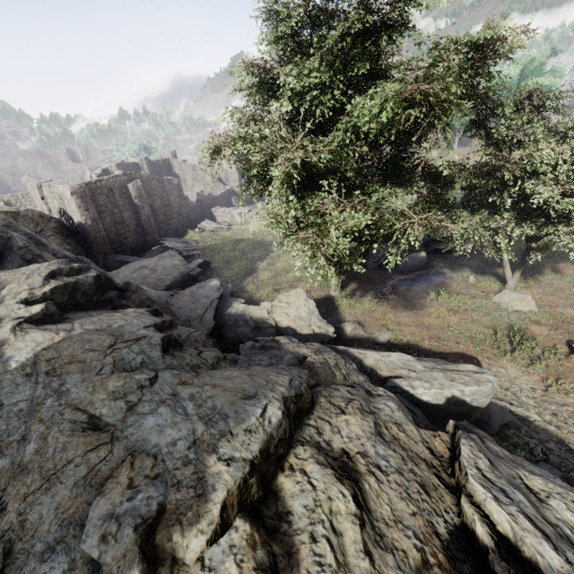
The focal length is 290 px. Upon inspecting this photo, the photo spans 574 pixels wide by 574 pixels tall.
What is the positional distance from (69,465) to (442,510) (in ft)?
16.6

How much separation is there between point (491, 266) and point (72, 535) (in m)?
20.4

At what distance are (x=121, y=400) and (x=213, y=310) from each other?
32.0ft

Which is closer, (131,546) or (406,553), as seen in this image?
(131,546)

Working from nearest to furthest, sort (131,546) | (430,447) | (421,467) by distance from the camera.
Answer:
(131,546) < (421,467) < (430,447)

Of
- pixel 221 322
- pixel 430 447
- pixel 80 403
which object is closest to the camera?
pixel 80 403

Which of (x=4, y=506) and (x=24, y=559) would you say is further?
(x=4, y=506)

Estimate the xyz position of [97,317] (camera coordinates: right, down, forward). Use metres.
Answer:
(-5.07, 0.83, 7.68)

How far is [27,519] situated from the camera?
123 inches

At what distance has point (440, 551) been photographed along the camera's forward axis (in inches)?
142

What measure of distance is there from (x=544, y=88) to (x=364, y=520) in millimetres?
59654

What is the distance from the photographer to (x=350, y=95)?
1061 centimetres

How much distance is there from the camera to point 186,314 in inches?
533

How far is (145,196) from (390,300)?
24.6 meters

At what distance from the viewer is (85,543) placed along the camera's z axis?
265 cm

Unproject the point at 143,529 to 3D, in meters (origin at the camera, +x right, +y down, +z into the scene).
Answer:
(-1.44, 2.42, 2.86)

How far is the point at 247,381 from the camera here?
16.3ft

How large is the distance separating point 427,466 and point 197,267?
1968 centimetres

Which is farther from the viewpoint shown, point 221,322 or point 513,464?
point 221,322

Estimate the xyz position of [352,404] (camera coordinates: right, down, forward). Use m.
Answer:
(1.30, 2.31, 5.66)

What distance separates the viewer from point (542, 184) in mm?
9039

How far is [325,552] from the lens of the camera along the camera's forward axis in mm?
3152

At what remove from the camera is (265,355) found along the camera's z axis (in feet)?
25.0
